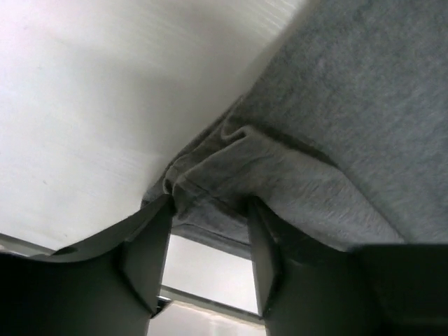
(1) what depth is the spot at pixel (x=19, y=136) at
Report lengths in cm.
Solution: 17.9 centimeters
(2) Is the gap between the camera and the grey fabric located at (x=350, y=126) smaller than 6 centimeters?
Solution: no
(3) If I drew a straight line from the grey fabric located at (x=350, y=126) to the spot at pixel (x=19, y=136), how long would it be (cm)?
Solution: 20.1 centimeters
